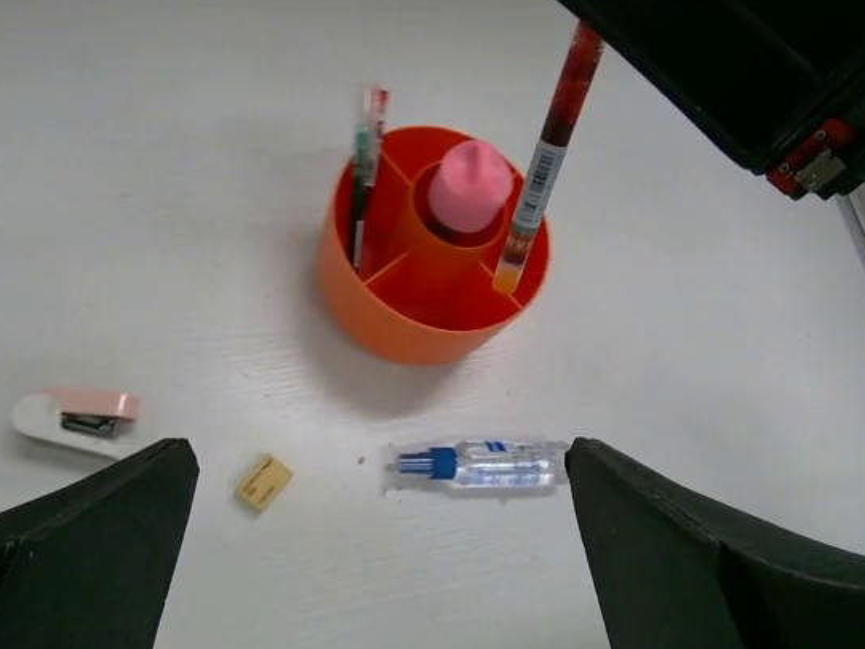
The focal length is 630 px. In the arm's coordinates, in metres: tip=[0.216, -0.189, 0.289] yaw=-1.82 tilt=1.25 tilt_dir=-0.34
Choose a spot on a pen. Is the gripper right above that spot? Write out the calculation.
Pen: at (587, 45)
Spot straight below the gripper: (276, 549)
Offset right in the picture ≈ 0.057 m
Offset up in the picture ≈ 0.123 m
Picture right, in the arm's axes = (cos(yaw), sin(yaw)) = (cos(-1.82), sin(-1.82)) = (-0.247, -0.969)
Picture up, in the arm's axes = (-sin(yaw), cos(yaw)) = (0.969, -0.247)
Move = offset right * picture right + offset up * picture up = 0.057 * (-0.247, -0.969) + 0.123 * (0.969, -0.247) = (0.105, -0.086) m
Target = tip + move = (0.216, -0.189) + (0.105, -0.086) = (0.321, -0.275) m
Length of the move = sqrt(0.105^2 + (-0.086)^2) = 0.136 m
Lined up (within 0.02 m)? 0.136 >= 0.02, so no
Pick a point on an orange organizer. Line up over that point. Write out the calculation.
Orange organizer: at (421, 302)
Spot straight below the gripper: (276, 549)
Offset right in the picture ≈ 0.081 m
Offset up in the picture ≈ 0.158 m
Picture right, in the arm's axes = (cos(yaw), sin(yaw)) = (cos(-1.82), sin(-1.82)) = (-0.247, -0.969)
Picture up, in the arm's axes = (-sin(yaw), cos(yaw)) = (0.969, -0.247)
Move = offset right * picture right + offset up * picture up = 0.081 * (-0.247, -0.969) + 0.158 * (0.969, -0.247) = (0.133, -0.118) m
Target = tip + move = (0.216, -0.189) + (0.133, -0.118) = (0.349, -0.307) m
Length of the move = sqrt(0.133^2 + (-0.118)^2) = 0.178 m
Already lined up (within 0.02 m)? 0.178 >= 0.02, so no
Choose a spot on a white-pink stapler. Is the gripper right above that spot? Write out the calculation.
White-pink stapler: at (90, 421)
Spot straight below the gripper: (276, 549)
Offset right in the picture ≈ -0.117 m
Offset up in the picture ≈ 0.069 m
Picture right, in the arm's axes = (cos(yaw), sin(yaw)) = (cos(-1.82), sin(-1.82)) = (-0.247, -0.969)
Picture up, in the arm's axes = (-sin(yaw), cos(yaw)) = (0.969, -0.247)
Move = offset right * picture right + offset up * picture up = -0.117 * (-0.247, -0.969) + 0.069 * (0.969, -0.247) = (0.096, 0.096) m
Target = tip + move = (0.216, -0.189) + (0.096, 0.096) = (0.312, -0.093) m
Length of the move = sqrt(0.096^2 + 0.096^2) = 0.136 m
Lined up (within 0.02 m)? 0.136 >= 0.02, so no
